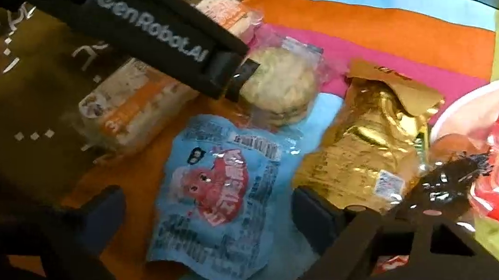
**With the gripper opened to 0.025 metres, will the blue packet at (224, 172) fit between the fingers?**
no

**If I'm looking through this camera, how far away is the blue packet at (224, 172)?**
The camera is 16.9 centimetres from the blue packet at (224, 172).

